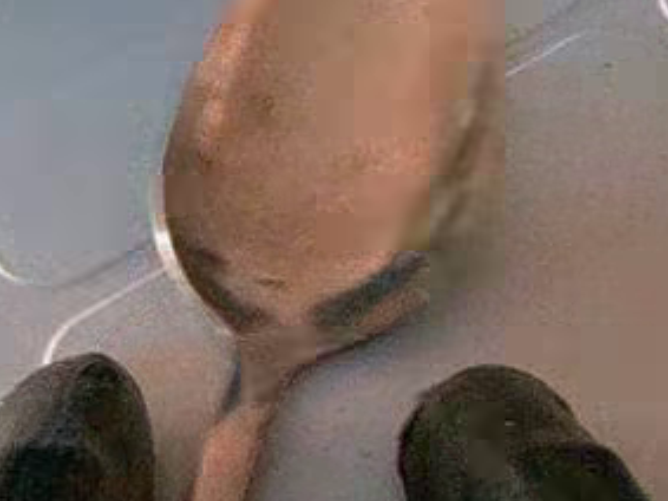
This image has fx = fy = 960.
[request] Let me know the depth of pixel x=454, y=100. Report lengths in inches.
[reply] ~5.4 inches.
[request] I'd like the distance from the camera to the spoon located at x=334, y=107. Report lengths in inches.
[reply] ~5.2 inches.
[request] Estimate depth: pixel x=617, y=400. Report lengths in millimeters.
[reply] ~111 millimeters.
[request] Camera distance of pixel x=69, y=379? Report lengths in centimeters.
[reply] ~9.8 centimeters.
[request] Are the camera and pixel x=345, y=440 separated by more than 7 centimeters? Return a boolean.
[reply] True
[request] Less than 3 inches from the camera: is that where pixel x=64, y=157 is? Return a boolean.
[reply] False
